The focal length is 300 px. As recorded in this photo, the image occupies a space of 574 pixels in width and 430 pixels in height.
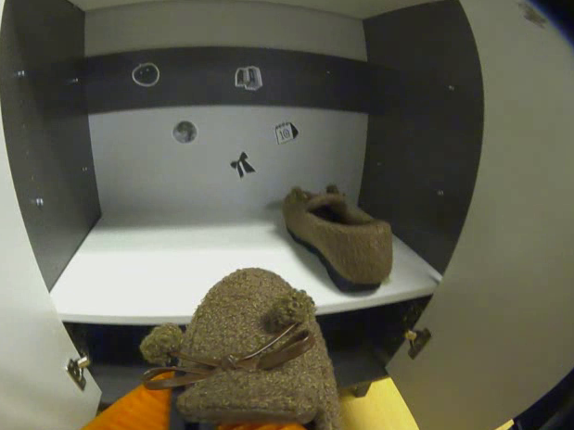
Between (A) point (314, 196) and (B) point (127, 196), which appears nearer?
(A) point (314, 196)

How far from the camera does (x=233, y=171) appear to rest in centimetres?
50.1

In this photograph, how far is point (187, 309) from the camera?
26.5cm

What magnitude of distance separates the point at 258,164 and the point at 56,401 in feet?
1.61

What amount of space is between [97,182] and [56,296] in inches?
10.56

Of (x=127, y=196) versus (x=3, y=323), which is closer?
(x=3, y=323)

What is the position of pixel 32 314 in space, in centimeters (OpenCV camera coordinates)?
(-21.3, 10.1, 17.2)

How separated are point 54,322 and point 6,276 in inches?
3.77

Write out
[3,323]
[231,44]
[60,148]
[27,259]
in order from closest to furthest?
[3,323] < [27,259] < [60,148] < [231,44]

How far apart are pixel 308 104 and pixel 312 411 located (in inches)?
19.76

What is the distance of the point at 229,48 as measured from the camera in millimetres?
409

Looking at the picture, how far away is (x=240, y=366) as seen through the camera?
10.6 cm

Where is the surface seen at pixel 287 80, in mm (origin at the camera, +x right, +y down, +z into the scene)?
(16, -258, 462)

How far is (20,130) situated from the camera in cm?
18.5

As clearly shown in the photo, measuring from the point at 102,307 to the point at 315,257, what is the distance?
27.2 centimetres

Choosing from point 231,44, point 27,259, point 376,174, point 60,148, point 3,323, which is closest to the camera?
point 3,323

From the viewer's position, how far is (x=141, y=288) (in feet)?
0.92

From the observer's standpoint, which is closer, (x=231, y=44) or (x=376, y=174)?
(x=231, y=44)

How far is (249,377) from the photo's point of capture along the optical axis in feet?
0.33

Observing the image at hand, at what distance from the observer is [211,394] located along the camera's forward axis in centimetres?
9.2

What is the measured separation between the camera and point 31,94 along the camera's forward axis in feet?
0.64

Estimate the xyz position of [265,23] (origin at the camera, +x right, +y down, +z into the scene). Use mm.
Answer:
(-3, -366, 407)

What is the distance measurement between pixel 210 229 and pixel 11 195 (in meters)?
0.30
